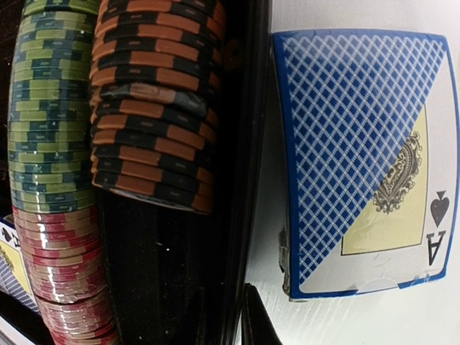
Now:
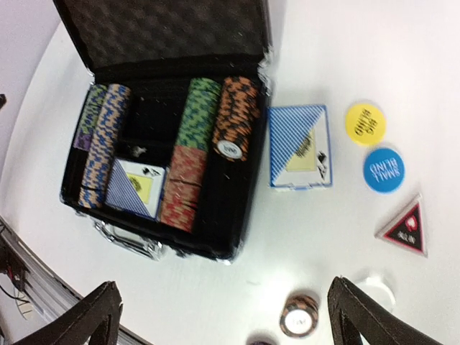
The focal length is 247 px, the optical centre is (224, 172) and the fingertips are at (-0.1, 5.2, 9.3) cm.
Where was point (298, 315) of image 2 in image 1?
out of view
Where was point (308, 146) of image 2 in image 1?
[409, 174]
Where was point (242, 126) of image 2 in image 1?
[177, 122]
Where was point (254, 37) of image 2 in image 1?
out of view
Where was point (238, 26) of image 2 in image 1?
out of view
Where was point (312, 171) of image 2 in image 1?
[410, 246]
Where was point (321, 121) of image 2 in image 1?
[442, 88]
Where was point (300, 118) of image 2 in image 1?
[379, 75]
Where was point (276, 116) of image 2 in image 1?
[301, 66]
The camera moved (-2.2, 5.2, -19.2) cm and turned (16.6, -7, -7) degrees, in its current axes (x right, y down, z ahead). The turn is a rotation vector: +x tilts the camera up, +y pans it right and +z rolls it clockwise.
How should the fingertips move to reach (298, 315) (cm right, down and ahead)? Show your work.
Match in image 1: out of view, so can't triangulate
Depth by eye ≈ 22.2 cm
Right of the camera ≈ 7.7 cm
Down from the camera ≈ 15.0 cm
Offset = (right, down, depth) - fingertips = (7.7, 15.0, 22.2) - (-0.1, 5.2, 9.3) = (7.8, 9.8, 12.9) cm
Is that point where the fingertips would close? no
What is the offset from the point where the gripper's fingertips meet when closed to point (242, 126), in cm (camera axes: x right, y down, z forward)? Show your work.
Match in image 1: (177, 122)
Lens distortion: small
Without the rotation = (177, 122) rotated by (-16.6, 7, 7) degrees = (210, 191)
Disparity in y = 191 - 126 = 65 px
Pixels from centre = 191 - 172 = 19 px
Depth = (focal length · move down - pixels from centre · move ahead) / disparity = (247 · 5.2 - 19 · (-19.2)) / 65 = (1284.4 - (-364.8)) / 65 = 1649.2 / 65 = 25.4 cm
Right of the camera = (x - centre x) · depth / focal length = (242 - 224) · 25.4 / 247 = 1.9 cm
Down from the camera = (y - centre y) · depth / focal length = (126 - 172) · 25.4 / 247 = -4.7 cm
Offset = (right, down, depth) - fingertips = (1.9, -4.7, 25.4) - (-0.1, 5.2, 9.3) = (2.0, -9.9, 16.1) cm
Is that point where the fingertips would close? no
